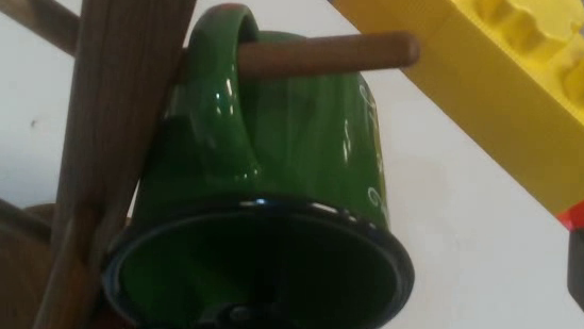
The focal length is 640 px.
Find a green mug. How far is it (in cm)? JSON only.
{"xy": [260, 207], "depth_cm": 15.9}
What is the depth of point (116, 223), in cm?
21.1
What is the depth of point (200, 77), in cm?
15.7
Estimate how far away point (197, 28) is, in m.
0.166
